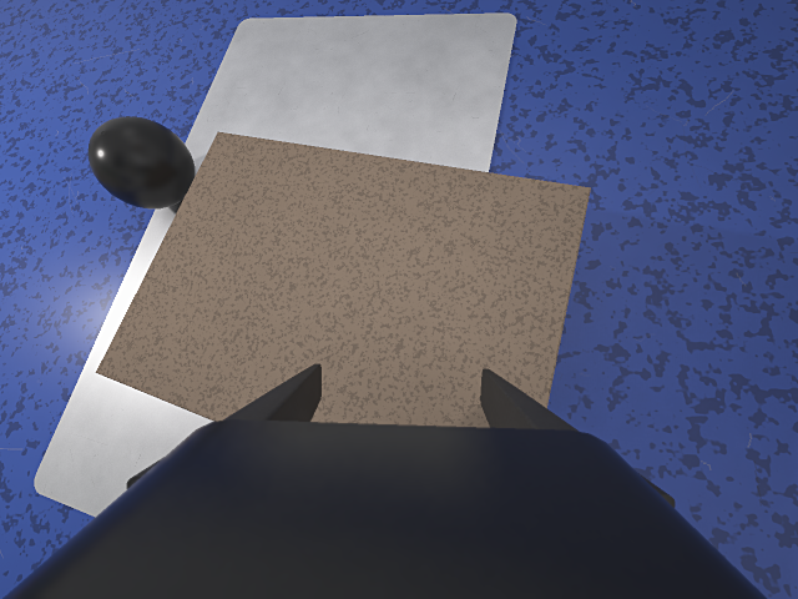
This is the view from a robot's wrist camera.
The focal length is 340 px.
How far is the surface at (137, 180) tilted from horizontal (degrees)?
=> Around 65 deg.
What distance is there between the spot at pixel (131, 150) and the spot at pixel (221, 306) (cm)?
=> Around 14.8 cm.
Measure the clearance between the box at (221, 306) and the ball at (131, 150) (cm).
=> Around 5.1 cm.
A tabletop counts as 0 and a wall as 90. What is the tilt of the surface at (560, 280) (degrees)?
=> Around 0 deg.
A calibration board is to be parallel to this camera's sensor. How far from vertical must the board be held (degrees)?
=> Around 71 deg.
